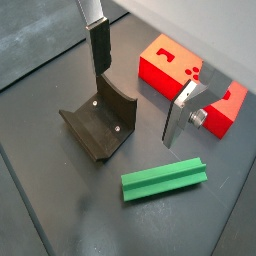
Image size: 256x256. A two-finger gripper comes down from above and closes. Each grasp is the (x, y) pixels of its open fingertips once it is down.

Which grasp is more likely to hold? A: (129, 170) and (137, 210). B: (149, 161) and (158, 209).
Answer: B

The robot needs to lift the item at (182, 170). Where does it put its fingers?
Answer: [[158, 163], [168, 202]]

